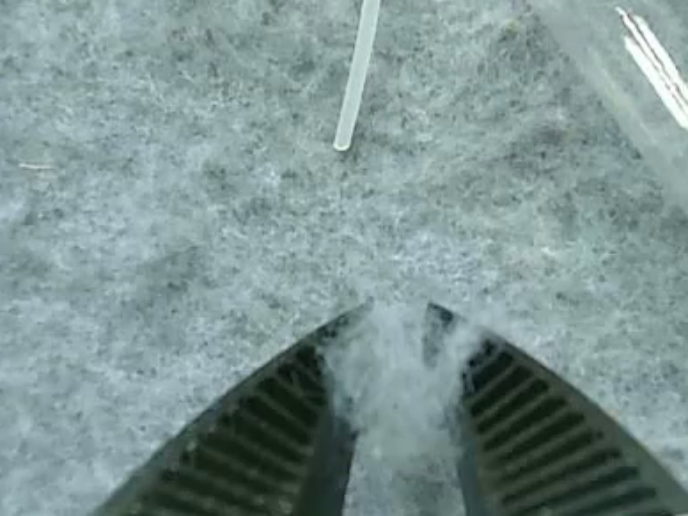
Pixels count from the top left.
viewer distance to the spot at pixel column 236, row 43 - 146 mm.
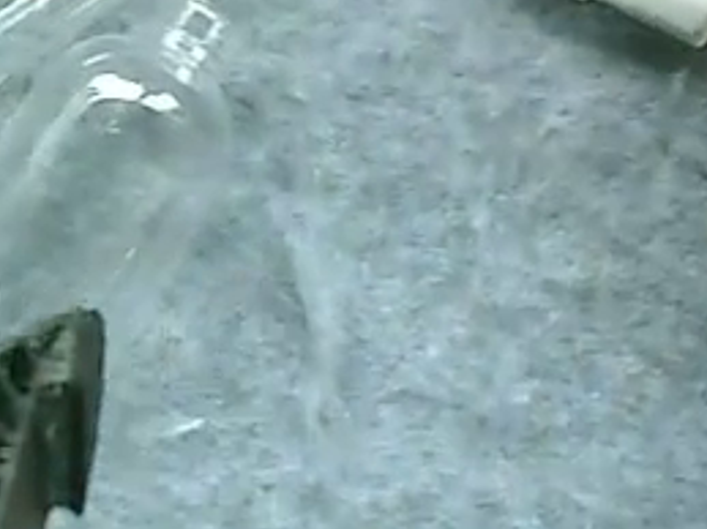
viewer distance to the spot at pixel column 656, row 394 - 253 mm.
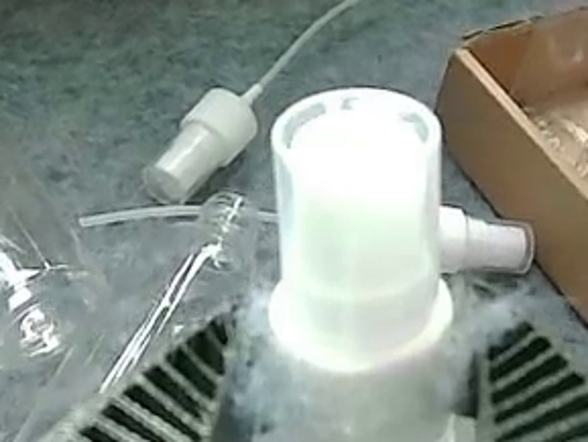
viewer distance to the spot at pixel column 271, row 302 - 111 mm.
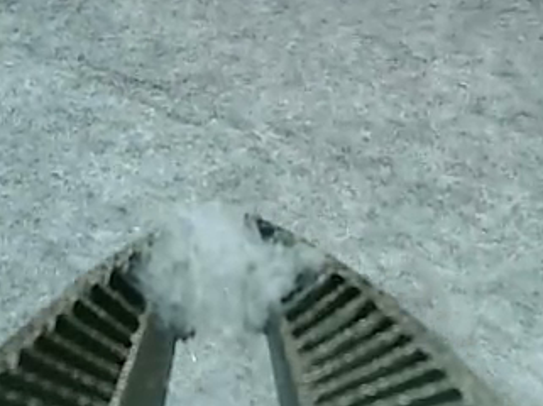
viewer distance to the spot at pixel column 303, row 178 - 228 mm.
